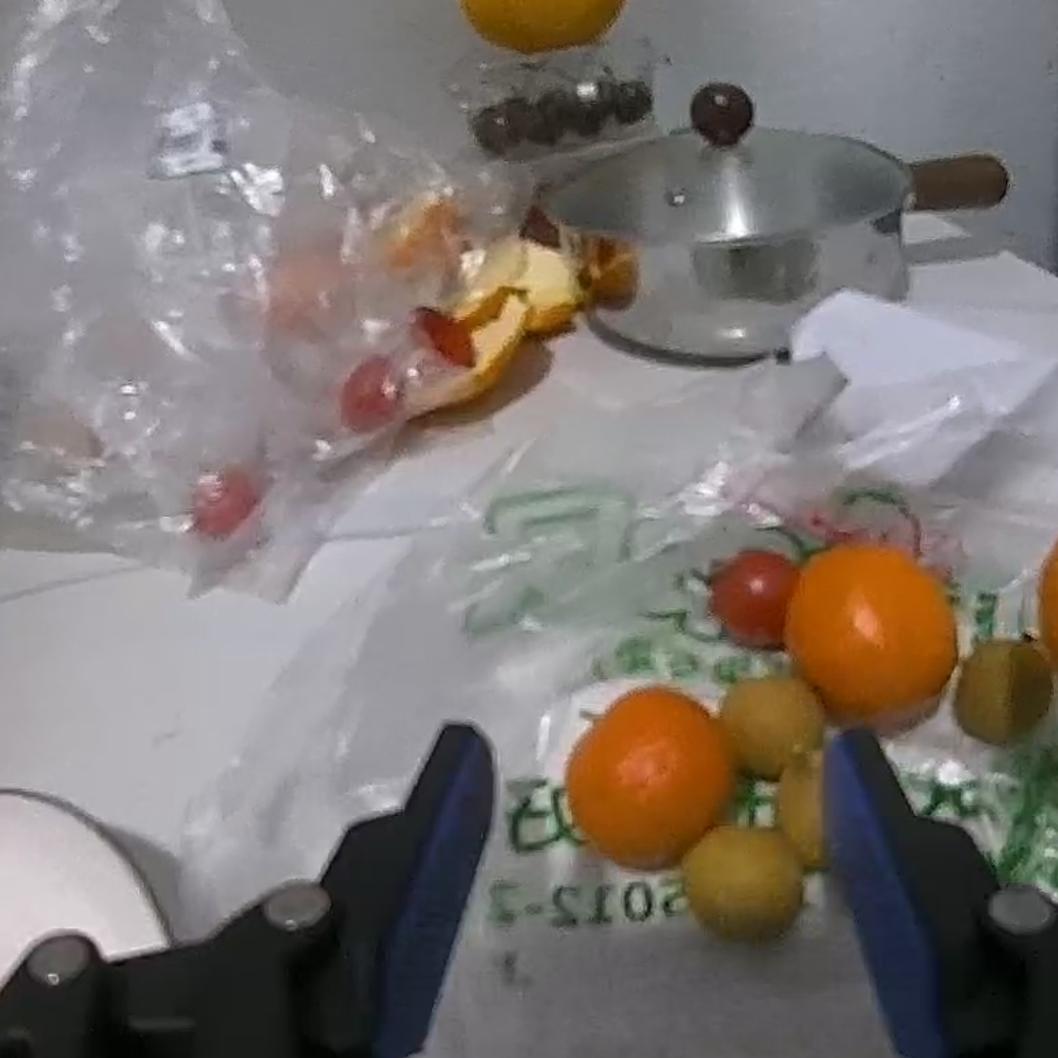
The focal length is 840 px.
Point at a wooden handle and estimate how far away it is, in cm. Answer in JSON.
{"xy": [947, 183], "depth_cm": 36.1}
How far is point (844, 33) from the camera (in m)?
0.582
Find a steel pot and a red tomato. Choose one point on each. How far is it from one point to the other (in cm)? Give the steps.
Steel pot: at (742, 227), depth ~ 31.6 cm
Red tomato: at (751, 591), depth ~ 21.7 cm
Difference in the image plane ~ 13.8 cm
Depth difference = 31.6 - 21.7 = 9.9 cm
Total distance = sqrt(difference in the image plane**2 + depth difference**2) = sqrt(13.8**2 + 9.9**2) = 17.0 cm
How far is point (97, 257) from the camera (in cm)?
24.1
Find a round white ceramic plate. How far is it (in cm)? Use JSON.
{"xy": [22, 875], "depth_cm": 16.6}
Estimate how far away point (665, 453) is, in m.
0.211
